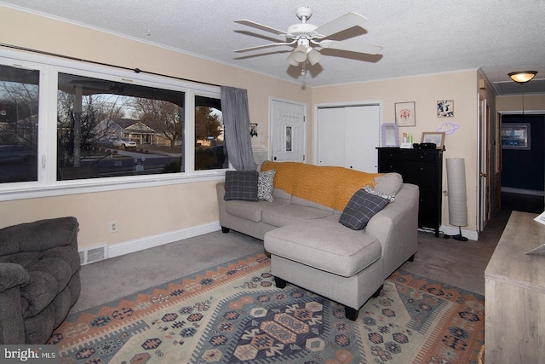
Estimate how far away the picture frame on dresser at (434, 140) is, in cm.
467.6
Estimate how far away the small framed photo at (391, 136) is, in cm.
514.1
